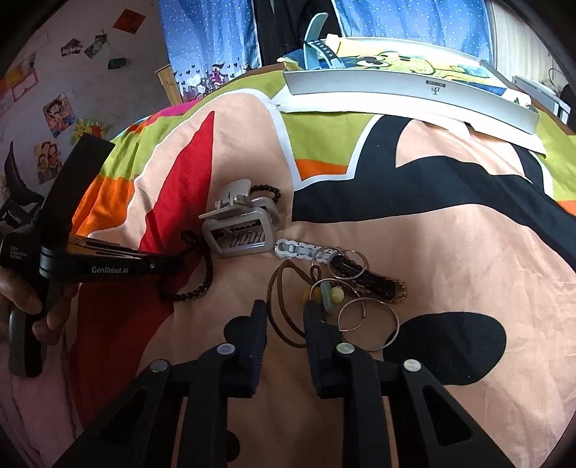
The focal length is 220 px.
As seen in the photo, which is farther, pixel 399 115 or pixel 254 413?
pixel 399 115

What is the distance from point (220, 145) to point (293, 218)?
0.490 feet

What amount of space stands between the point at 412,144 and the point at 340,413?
0.220 m

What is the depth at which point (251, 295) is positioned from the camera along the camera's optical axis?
6.10 inches

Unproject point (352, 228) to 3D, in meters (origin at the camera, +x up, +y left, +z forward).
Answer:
(0.018, -0.057, 0.180)

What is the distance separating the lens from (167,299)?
17.1cm

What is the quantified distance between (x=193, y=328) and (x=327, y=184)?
16.5cm

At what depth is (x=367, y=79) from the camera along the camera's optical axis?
180mm

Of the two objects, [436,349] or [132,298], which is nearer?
[436,349]

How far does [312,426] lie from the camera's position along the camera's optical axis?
9.7cm

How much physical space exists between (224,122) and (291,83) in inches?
4.15

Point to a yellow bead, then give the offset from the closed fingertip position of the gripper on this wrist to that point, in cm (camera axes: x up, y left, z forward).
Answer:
(337, 292), offset (0.6, -3.6, 2.3)

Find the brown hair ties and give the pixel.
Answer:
(284, 310)

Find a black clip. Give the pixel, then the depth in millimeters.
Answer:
(364, 275), 162 millimeters

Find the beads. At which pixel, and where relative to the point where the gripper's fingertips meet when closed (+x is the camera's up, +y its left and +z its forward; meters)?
(201,284), offset (0.007, 0.071, 0.047)

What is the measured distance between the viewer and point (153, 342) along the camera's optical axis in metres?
0.137

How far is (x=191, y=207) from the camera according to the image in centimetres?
24.3

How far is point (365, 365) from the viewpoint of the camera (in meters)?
0.066

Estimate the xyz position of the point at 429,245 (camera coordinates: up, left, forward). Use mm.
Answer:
(4, -113, 147)

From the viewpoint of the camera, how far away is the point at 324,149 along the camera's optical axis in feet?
0.660

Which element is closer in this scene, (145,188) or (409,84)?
(409,84)
